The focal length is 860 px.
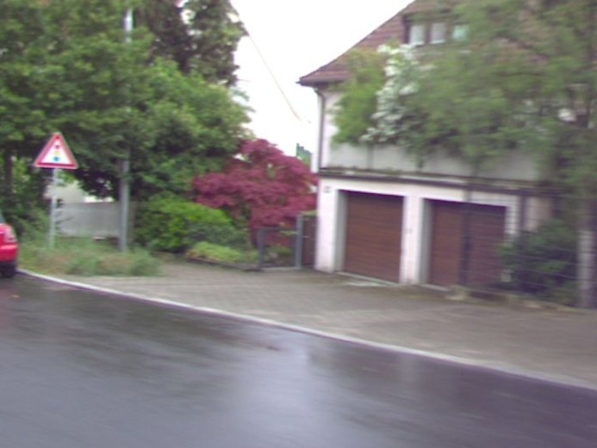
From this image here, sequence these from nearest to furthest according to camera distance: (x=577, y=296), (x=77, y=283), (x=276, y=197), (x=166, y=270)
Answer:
(x=577, y=296), (x=77, y=283), (x=166, y=270), (x=276, y=197)

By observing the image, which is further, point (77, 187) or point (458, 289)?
point (77, 187)

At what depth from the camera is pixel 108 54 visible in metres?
21.1

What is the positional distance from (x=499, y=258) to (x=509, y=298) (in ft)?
10.2

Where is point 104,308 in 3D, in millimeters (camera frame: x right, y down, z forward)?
(-2632, 1140, 13061)

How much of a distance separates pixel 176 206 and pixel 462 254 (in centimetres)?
862

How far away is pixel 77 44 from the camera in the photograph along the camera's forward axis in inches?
830

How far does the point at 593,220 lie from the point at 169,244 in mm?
12300

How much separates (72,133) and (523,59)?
11.4m

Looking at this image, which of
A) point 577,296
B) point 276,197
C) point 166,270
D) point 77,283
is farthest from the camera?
point 276,197

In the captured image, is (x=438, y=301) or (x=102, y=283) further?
(x=102, y=283)

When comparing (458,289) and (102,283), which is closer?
(458,289)

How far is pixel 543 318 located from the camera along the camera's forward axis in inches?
462

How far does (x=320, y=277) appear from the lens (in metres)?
19.7

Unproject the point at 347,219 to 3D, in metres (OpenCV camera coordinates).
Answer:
(1.18, -0.11, 20.58)

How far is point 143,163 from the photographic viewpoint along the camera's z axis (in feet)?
80.0

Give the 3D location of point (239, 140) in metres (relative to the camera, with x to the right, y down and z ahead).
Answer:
(-1.56, -2.29, 24.91)

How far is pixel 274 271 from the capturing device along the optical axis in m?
20.5

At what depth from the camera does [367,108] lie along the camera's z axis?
1842 centimetres

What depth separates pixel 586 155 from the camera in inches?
521

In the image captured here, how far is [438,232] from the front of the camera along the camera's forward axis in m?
18.0

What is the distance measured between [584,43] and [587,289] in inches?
153

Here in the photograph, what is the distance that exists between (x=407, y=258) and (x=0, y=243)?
762 cm
